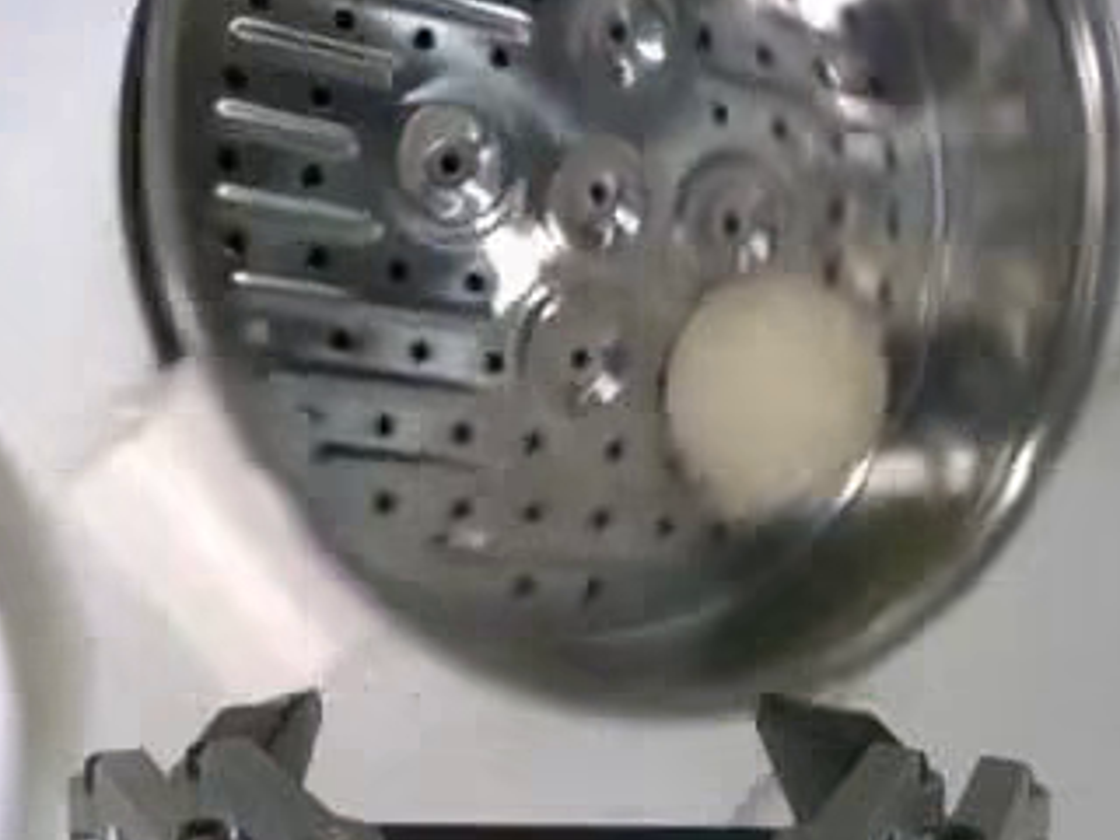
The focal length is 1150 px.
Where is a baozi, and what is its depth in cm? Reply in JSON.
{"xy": [778, 386], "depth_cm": 36.9}
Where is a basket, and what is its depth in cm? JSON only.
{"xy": [411, 5], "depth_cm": 34.7}
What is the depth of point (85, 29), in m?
0.448
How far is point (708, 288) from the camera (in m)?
0.385
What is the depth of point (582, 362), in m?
0.376
